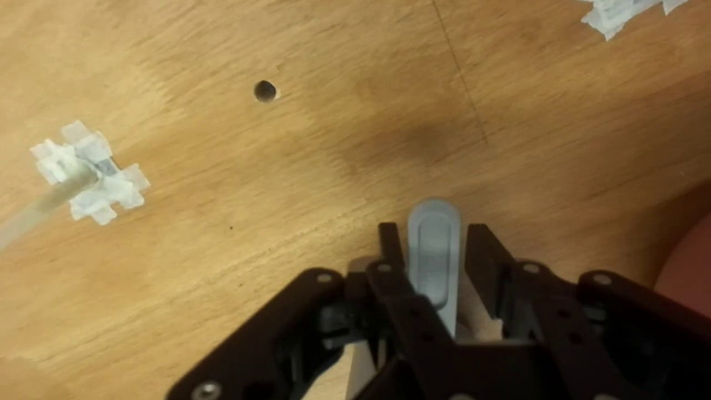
Out of the point at [622, 268] and the point at [460, 68], the one further from the camera is the point at [622, 268].
Of the point at [355, 284] and the point at [348, 152], the more distant from the viewpoint is the point at [348, 152].
The point at [662, 77] sits 17.3 cm from the camera.
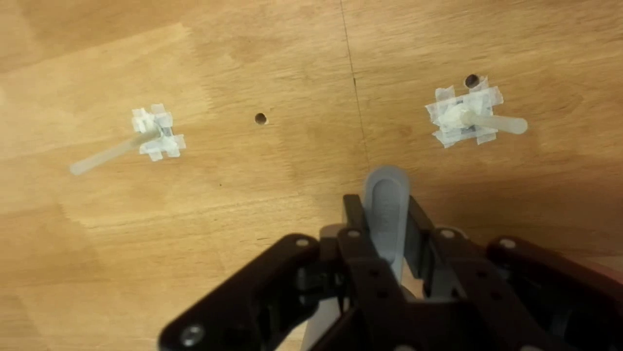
Out of the point at [116, 187] and the point at [391, 280], the one further from the camera is the point at [116, 187].
Of the point at [253, 304] and the point at [153, 276], the more distant from the viewpoint is the point at [153, 276].
The point at [369, 97] sits 26.4 cm from the camera.
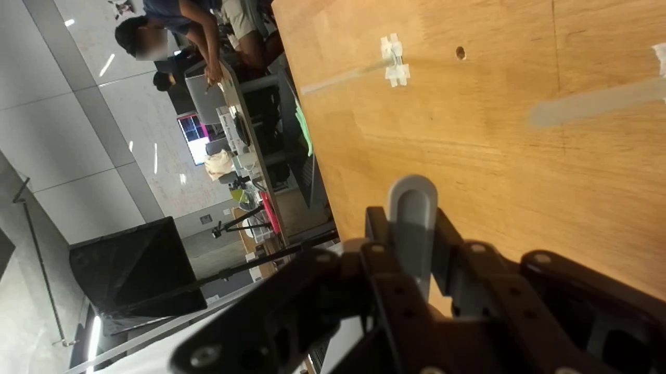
Out of the point at [180, 189] and the point at [37, 326], the one further from the camera is the point at [180, 189].
Of the point at [610, 288] and the point at [43, 140], the more distant from the viewpoint is the point at [43, 140].
The point at [102, 206] sits 454.6 cm from the camera.
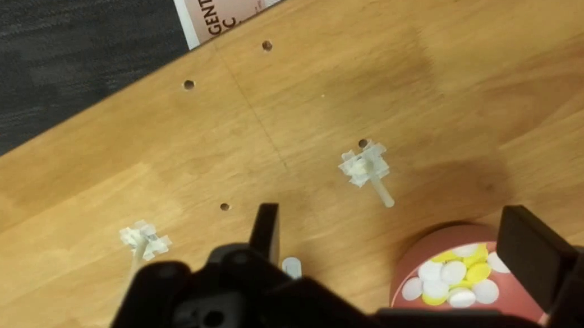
Out of the point at [253, 200] and the point at [142, 63], the one further from the camera is the point at [142, 63].
Of the point at [567, 120] and the point at [54, 74], the more distant from the viewpoint is the point at [54, 74].
The point at [77, 266] sits 47.4 cm from the camera.
